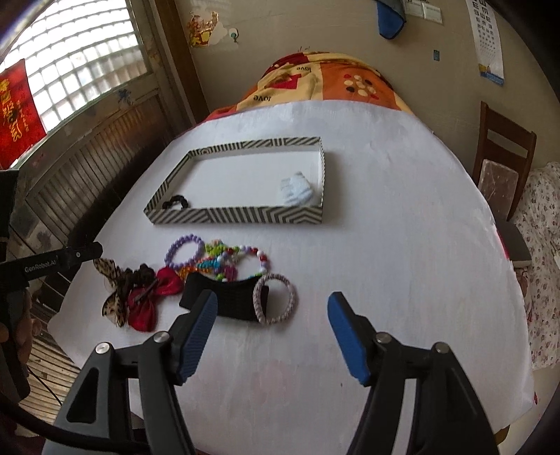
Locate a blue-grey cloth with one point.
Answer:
(390, 21)

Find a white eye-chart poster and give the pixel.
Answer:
(488, 38)

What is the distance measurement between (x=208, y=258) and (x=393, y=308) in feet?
0.815

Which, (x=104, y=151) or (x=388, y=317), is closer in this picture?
(x=388, y=317)

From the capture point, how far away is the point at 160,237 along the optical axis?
14.00 inches

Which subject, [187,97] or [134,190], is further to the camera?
[187,97]

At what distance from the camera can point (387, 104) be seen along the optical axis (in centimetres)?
46.6

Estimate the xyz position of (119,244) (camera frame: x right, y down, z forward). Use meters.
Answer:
(-0.318, 0.011, 0.370)

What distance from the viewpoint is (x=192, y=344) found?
76 mm

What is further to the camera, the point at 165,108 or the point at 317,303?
the point at 165,108

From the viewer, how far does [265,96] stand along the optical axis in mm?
550

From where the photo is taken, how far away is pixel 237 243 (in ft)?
1.027

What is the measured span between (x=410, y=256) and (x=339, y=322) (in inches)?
8.79

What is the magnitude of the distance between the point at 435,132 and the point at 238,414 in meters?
1.094

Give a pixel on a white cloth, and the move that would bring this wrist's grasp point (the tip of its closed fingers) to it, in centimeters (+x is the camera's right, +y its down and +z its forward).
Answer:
(402,209), offset (21.4, -8.4, 17.2)

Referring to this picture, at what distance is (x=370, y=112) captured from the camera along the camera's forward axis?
44.6 centimetres

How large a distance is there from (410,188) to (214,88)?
904 millimetres

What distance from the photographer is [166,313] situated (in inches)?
10.15

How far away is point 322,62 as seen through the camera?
567 mm

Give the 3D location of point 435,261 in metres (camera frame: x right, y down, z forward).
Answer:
(0.231, 0.032, 0.234)
